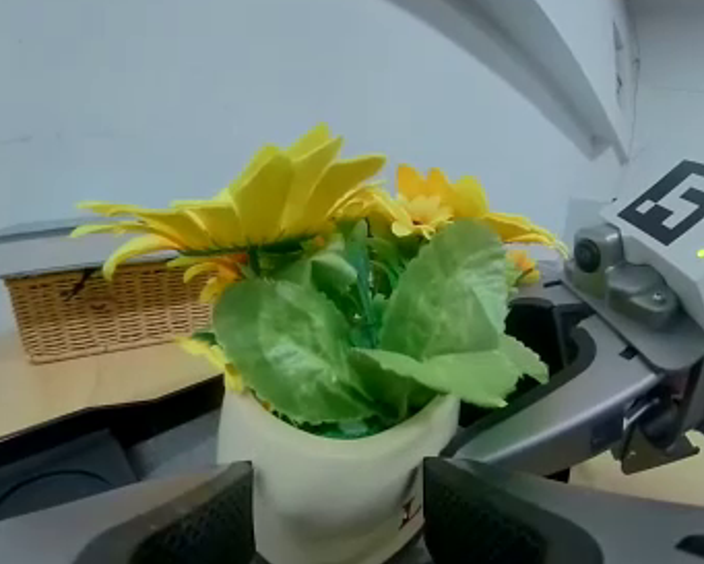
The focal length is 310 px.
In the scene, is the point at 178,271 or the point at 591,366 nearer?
the point at 591,366

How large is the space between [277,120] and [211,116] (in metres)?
0.11

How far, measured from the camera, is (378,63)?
562 millimetres

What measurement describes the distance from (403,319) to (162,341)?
12.75 inches

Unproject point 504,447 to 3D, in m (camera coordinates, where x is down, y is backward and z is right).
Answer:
(0.055, -0.091, 0.052)

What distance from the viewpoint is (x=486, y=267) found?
0.320ft

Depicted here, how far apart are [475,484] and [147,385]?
288 millimetres

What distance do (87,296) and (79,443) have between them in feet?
0.62

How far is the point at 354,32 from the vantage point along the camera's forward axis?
511mm

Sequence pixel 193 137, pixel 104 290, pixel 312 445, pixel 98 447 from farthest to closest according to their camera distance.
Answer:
pixel 193 137 → pixel 104 290 → pixel 98 447 → pixel 312 445

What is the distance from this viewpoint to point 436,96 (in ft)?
2.24

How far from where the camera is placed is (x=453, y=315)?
94 mm

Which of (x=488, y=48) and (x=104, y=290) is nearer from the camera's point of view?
(x=104, y=290)

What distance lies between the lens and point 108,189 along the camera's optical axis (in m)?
0.35

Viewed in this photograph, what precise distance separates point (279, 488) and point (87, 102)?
488 mm

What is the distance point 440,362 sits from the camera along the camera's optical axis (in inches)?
3.57

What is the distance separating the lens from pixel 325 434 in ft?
0.29

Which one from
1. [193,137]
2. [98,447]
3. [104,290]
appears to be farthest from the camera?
[193,137]

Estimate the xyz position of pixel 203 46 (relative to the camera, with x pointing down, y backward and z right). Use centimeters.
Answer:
(-34.6, -37.1, -21.1)

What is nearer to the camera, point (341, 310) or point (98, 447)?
point (341, 310)

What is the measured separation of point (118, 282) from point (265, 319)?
28.0cm

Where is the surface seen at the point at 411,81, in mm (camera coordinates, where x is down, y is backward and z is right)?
(-444, -626, 133)

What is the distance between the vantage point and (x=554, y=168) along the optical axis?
4.109 feet
